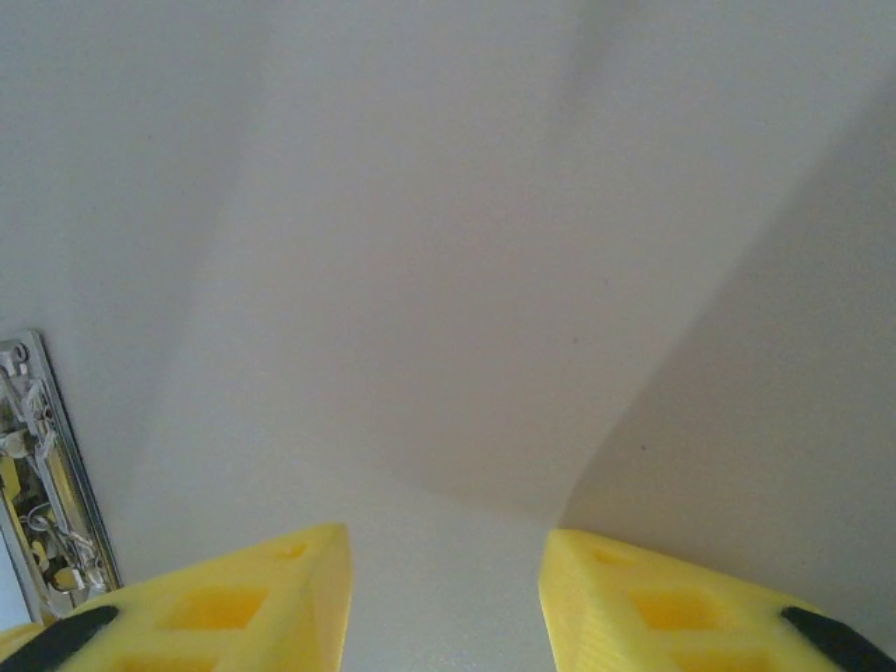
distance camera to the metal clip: 17.0 cm
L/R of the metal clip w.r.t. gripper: Left
